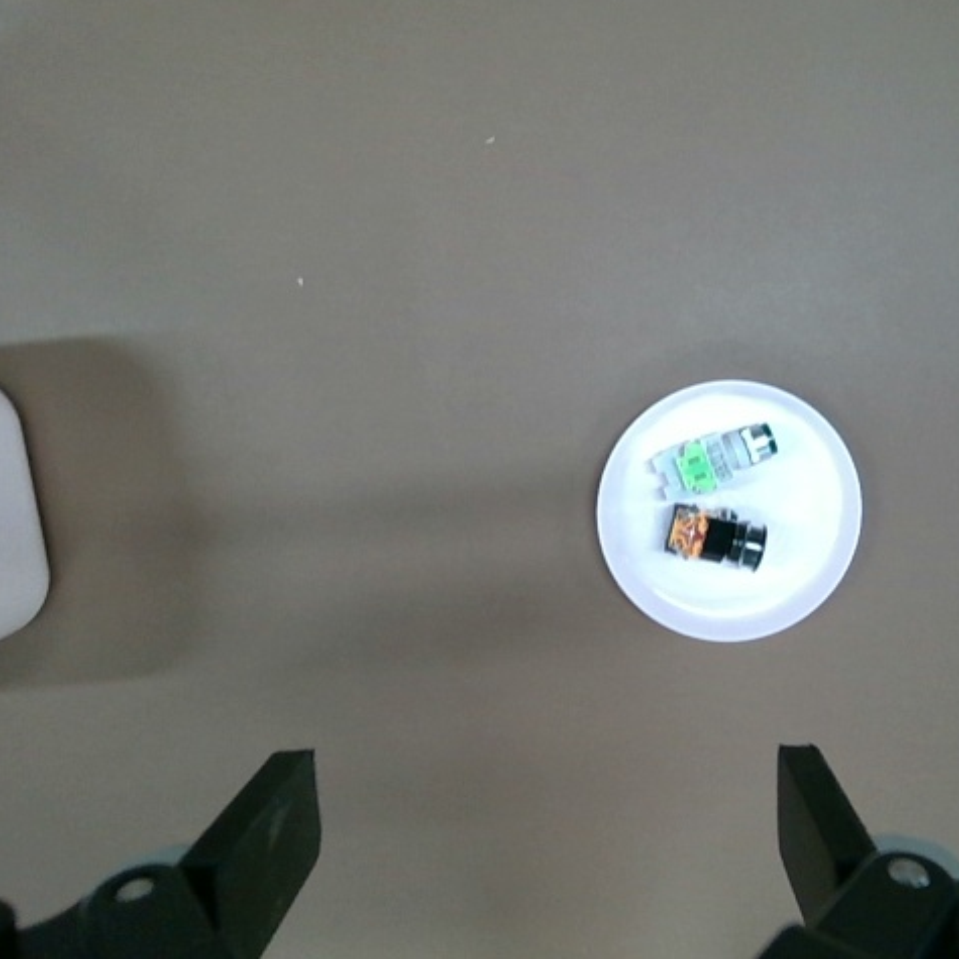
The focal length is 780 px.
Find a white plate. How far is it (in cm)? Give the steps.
Position in the image: (802, 493)
Opposite edges: (598, 510), (861, 510)
Size in pixels = 861 - 598 = 263 px
True size ≈ 18.4 cm
Distance from the camera = focal length × true size / size in pixels = 780 × 18.4 / 263 = 54.6 cm
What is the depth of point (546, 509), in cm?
56.9
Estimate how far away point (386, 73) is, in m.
0.536
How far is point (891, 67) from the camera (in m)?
0.525
